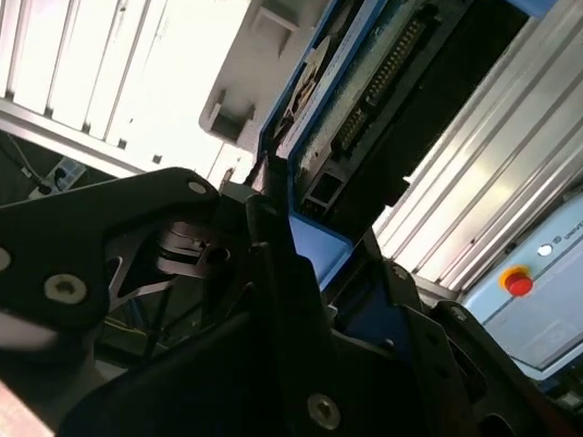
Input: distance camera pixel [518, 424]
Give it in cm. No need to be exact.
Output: The depth is 9 cm.
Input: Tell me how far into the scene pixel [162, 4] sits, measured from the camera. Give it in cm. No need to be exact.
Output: About 40 cm.
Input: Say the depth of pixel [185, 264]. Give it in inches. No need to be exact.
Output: The camera is 4 in from pixel [185, 264].
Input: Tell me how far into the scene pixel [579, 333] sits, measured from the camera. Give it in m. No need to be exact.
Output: 0.60 m or so.
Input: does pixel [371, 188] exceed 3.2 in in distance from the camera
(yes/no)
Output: Yes.
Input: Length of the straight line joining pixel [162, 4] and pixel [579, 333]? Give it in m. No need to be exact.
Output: They're about 0.67 m apart.
